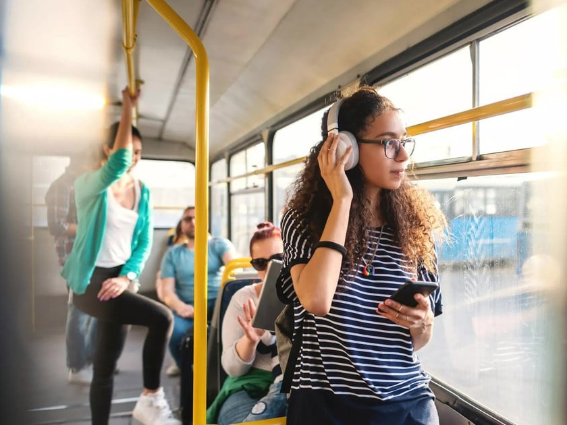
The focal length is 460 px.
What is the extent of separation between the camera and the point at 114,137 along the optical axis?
6.20ft

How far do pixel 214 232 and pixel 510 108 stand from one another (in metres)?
6.22

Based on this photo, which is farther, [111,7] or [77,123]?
[111,7]

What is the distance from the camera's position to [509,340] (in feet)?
4.83

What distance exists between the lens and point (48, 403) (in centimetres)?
357

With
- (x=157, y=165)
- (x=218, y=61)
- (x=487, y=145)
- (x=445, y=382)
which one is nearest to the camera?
(x=487, y=145)

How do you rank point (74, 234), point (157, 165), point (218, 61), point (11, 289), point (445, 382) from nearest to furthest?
point (445, 382) → point (74, 234) → point (11, 289) → point (218, 61) → point (157, 165)

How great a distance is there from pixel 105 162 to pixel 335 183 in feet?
4.10

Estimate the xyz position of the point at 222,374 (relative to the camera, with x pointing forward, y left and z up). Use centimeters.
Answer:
(234, 30, -81)

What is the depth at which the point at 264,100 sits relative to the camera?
384 centimetres

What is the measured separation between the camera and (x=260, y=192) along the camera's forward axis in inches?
181

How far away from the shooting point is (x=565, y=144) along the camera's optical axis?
1.68ft

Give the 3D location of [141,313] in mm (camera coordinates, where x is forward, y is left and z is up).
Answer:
(2305, 692, -494)

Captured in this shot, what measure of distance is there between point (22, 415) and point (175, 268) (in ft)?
4.85

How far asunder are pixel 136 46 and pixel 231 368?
104 inches

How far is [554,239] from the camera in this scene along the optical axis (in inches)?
21.2

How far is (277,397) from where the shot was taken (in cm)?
169

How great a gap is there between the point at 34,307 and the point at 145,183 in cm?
139

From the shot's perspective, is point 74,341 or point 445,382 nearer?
point 445,382

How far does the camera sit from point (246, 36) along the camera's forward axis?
9.63ft

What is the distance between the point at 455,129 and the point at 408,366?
98 cm

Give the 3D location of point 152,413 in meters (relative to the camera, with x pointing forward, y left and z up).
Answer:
(2.51, 0.70, -1.07)

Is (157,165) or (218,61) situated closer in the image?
(218,61)
